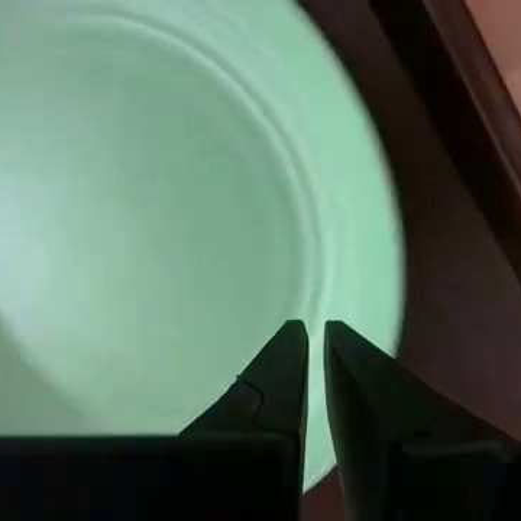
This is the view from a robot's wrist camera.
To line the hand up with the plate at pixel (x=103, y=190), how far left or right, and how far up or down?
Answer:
85 millimetres to the left; 17 millimetres up
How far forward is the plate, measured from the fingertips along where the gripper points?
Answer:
102 millimetres
